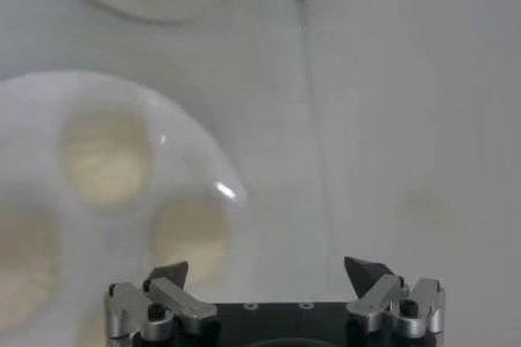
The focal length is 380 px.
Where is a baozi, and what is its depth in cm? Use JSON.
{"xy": [106, 156], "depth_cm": 34.0}
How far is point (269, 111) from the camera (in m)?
0.500
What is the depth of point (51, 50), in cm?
33.1
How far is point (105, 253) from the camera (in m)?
0.325
